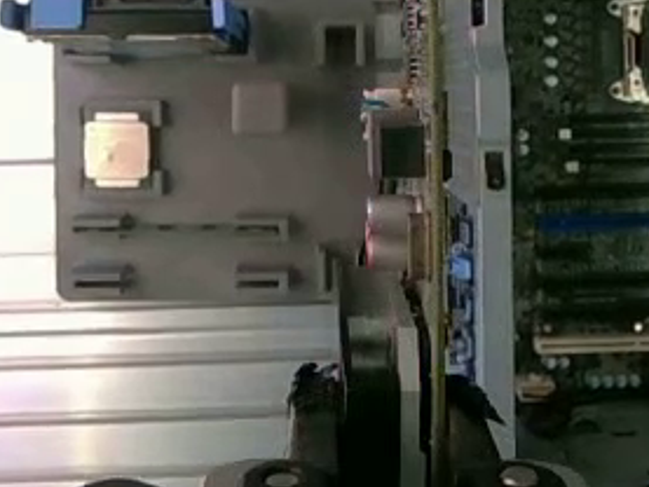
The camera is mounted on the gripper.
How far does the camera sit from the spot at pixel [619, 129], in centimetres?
61.0 cm
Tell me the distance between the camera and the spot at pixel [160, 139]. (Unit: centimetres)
62.6 cm
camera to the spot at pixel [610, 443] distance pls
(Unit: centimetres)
57.0 cm
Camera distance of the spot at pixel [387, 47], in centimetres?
62.0 cm
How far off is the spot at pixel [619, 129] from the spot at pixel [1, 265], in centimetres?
43.1 cm
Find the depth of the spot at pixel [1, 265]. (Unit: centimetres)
64.6 cm
